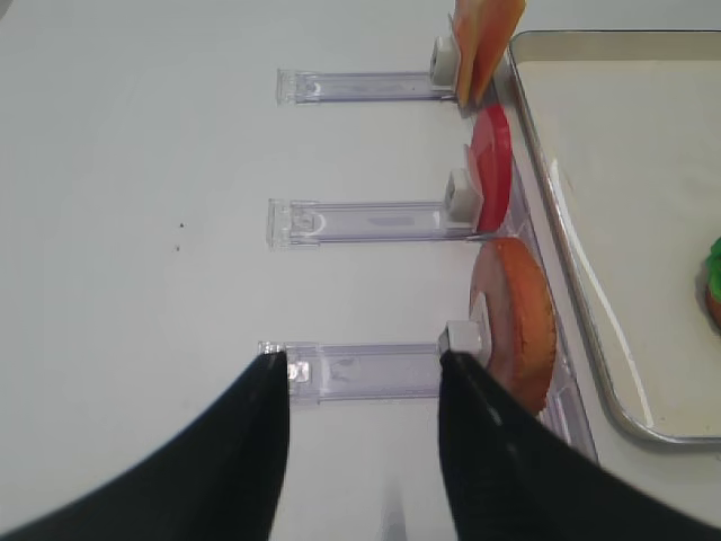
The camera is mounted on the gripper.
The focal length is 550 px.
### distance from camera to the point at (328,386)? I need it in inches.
12.8

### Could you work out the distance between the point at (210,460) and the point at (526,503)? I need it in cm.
4.1

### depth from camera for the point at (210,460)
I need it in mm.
76

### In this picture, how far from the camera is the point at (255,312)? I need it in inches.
14.0

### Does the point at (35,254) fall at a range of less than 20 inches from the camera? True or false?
True.

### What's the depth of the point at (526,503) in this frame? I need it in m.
0.066

